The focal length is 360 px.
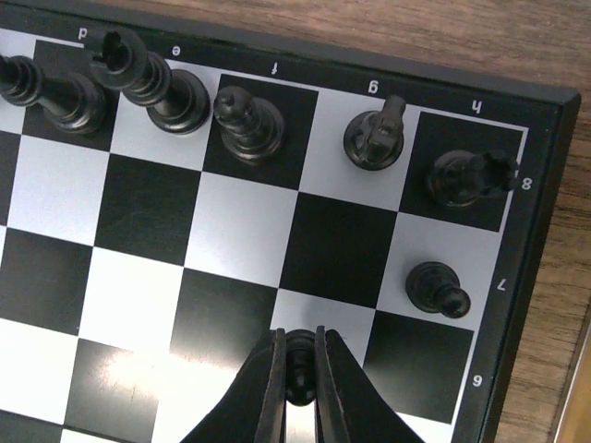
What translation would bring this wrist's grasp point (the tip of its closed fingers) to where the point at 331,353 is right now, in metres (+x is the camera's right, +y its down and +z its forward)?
(0.007, -0.006, -0.018)

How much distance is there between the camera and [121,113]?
0.381ft

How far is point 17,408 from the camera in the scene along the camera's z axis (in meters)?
0.12

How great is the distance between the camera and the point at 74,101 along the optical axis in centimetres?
10.5

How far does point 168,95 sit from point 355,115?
5.3cm

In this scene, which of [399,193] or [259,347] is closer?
[259,347]

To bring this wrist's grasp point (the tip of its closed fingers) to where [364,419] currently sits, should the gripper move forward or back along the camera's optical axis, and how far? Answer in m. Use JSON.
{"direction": "back", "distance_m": 0.041}

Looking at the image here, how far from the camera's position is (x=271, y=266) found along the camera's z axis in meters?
0.12

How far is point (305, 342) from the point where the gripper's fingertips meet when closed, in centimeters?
0.3

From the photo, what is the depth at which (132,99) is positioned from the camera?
0.290 ft

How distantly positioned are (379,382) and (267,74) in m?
0.10

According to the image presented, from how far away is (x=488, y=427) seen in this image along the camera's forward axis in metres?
0.12

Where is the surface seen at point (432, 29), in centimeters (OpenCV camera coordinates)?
(4.8, -6.7, 12.4)

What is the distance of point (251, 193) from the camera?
11.4 centimetres

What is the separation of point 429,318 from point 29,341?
13.5cm

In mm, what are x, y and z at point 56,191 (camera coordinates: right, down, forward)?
(-79, -10, 119)

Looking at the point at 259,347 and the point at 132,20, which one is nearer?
the point at 259,347

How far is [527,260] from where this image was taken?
0.11 meters

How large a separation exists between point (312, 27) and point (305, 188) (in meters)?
0.06

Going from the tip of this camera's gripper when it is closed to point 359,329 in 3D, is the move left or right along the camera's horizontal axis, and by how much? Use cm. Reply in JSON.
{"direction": "right", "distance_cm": 1.9}

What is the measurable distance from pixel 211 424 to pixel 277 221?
0.07 m

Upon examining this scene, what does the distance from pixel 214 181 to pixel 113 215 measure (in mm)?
36

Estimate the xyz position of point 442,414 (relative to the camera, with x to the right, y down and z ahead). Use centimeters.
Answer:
(4.8, 6.2, 11.5)

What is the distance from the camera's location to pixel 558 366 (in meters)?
0.13
